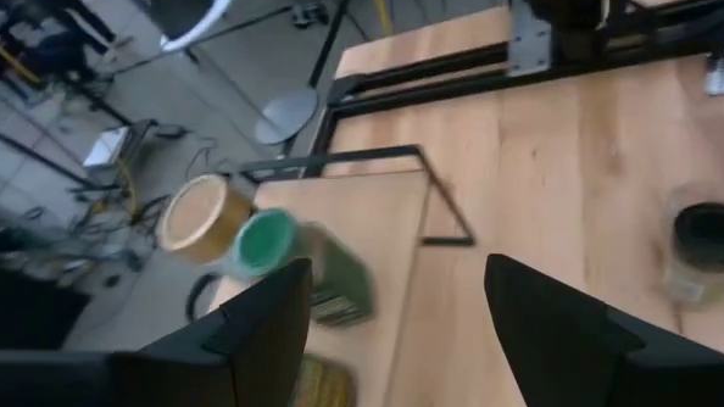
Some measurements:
Operator: Which one is more in the foreground, point (380, 228) or the green-lidded jar @ (266, 241)? Format: JSON
Robot: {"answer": "green-lidded jar @ (266, 241)"}
Operator: Camera-to-point (563, 329) range, in metres? Format: JSON
Robot: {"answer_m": 0.07}
Operator: the depth at point (586, 327), in metres? Format: JSON
Robot: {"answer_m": 0.06}
Operator: In this picture, how far from the camera is point (380, 135), in metres? Format: JSON
Robot: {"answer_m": 0.60}
